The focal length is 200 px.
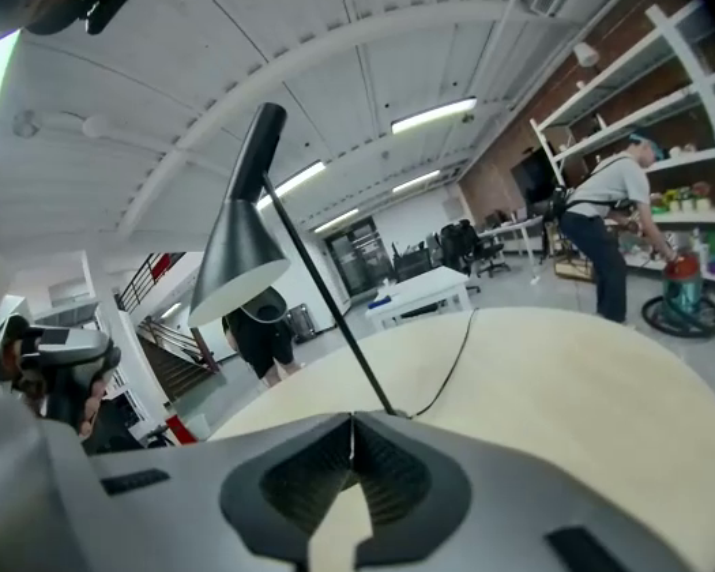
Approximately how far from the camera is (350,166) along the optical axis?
3.50 meters

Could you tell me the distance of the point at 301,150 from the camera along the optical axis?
2.58 metres

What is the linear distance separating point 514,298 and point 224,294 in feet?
9.53

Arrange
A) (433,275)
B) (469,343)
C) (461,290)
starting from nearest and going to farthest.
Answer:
(469,343)
(461,290)
(433,275)

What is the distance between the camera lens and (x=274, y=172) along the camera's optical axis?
2773 mm

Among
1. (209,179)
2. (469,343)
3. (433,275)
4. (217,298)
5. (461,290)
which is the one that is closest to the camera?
(217,298)

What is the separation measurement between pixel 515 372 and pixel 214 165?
304.2 cm

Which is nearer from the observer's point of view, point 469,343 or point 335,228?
point 469,343

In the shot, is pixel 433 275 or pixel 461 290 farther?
pixel 433 275

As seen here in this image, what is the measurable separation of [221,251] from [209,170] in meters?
2.81

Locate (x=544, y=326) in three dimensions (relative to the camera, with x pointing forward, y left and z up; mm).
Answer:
(333, -388, -71)

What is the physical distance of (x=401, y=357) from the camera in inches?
19.99

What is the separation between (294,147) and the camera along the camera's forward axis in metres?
2.46

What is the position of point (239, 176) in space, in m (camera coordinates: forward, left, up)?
(0.224, 0.146, 0.140)

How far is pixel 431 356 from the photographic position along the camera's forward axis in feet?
1.46

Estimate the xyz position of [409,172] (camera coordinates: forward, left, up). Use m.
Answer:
(4.614, -1.224, 2.744)

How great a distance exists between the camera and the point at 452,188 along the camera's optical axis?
4677 millimetres

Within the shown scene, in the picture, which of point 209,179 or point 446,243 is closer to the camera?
point 209,179

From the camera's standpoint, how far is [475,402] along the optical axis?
0.25 meters

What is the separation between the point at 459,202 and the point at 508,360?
17.797 feet

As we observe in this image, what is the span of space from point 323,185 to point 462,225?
8.971ft

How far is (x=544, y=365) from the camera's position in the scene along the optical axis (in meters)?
0.24

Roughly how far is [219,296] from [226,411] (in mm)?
3212
